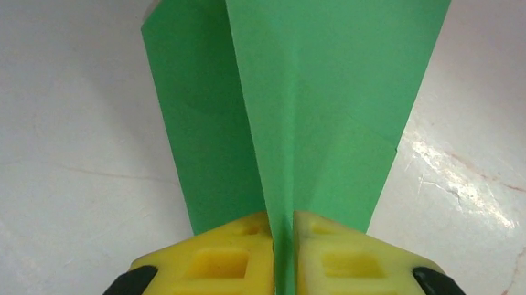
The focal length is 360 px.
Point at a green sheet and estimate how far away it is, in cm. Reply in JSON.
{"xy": [289, 43], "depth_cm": 12.7}
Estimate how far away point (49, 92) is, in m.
0.115
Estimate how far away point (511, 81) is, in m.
0.137
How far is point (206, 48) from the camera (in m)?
0.124
